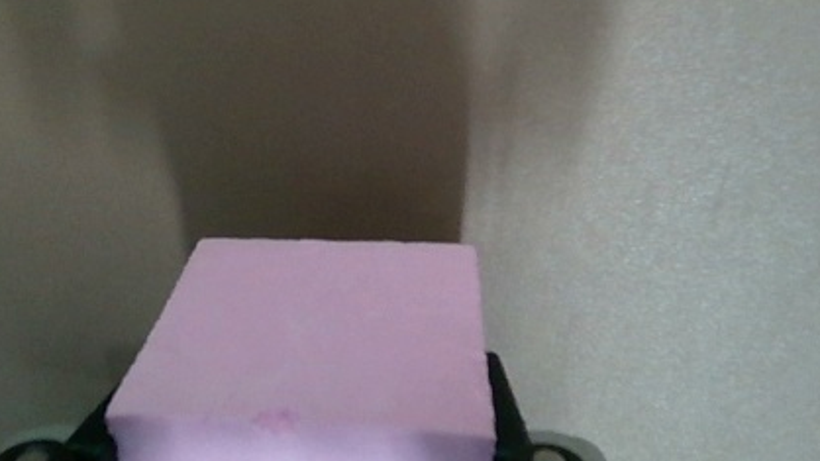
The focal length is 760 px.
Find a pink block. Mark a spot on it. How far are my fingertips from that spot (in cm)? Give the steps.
Where the fingertips would meet: pixel (321, 411), depth ≈ 16.4 cm
Pink block: pixel (299, 418), depth ≈ 11.1 cm
Ahead = object depth − fingertip depth = 11.1 − 16.4 = -5.3 cm
Right of the fingertips ≈ 0.0 cm
Down from the fingertips ≈ -1.9 cm
Straight-line distance = √(ahead² + right² + down²) = √((-5.3)² + 0.0² + (-1.9)²) = 5.6 cm
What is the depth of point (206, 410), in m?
0.113
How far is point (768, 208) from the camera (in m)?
0.167
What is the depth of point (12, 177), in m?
0.202
